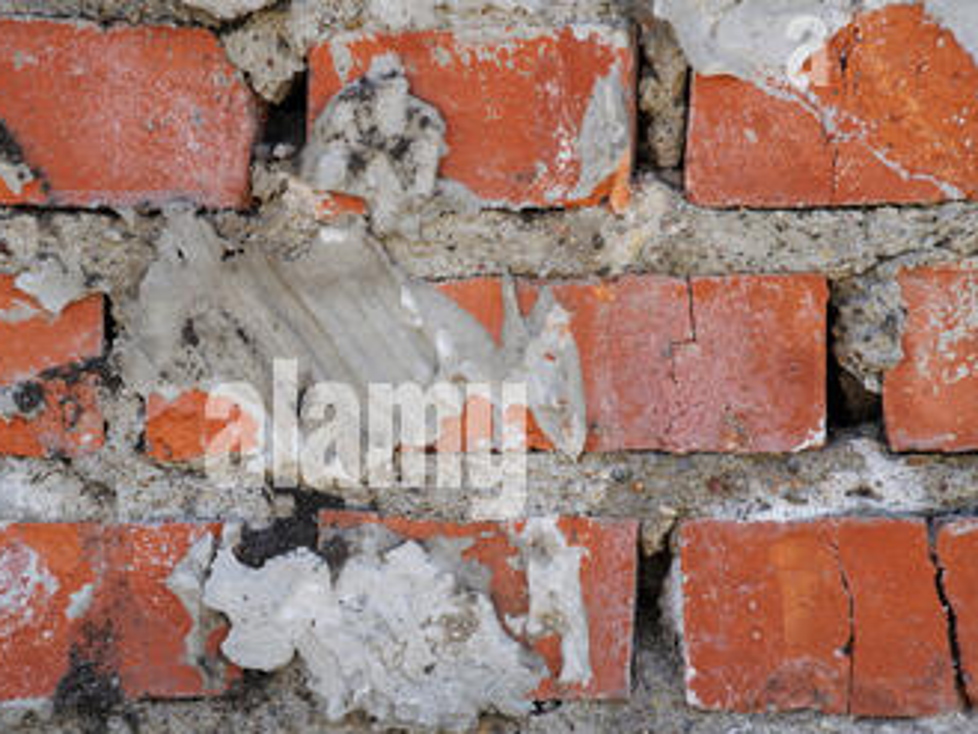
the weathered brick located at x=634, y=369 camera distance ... 20.4 inches.
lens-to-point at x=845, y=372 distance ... 20.8 inches.
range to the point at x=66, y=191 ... 20.4 inches.
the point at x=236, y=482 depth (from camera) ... 20.9 inches.
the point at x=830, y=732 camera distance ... 20.7 inches.
